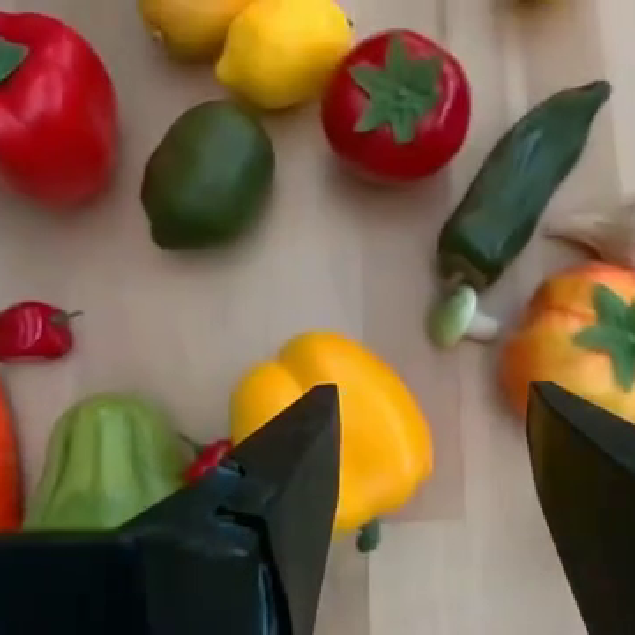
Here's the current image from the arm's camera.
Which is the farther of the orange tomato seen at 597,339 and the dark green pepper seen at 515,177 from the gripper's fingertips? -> the dark green pepper
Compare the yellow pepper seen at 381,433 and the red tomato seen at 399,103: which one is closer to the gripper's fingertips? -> the yellow pepper
